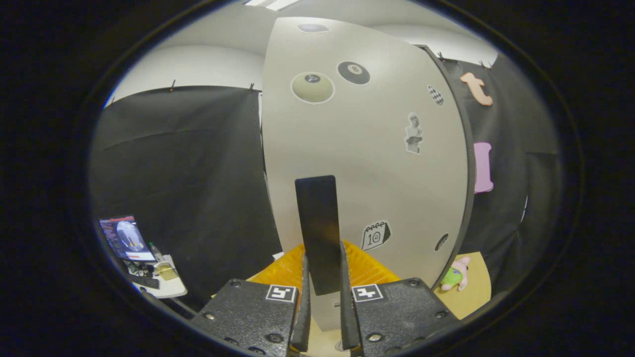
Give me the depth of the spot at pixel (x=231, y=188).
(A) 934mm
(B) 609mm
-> (A)
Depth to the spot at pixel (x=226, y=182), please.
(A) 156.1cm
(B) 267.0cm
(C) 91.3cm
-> (C)
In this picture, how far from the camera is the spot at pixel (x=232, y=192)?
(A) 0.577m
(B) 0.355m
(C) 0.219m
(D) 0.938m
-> (D)
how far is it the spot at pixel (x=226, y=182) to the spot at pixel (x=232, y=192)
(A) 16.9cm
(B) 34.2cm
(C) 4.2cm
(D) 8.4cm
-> (D)
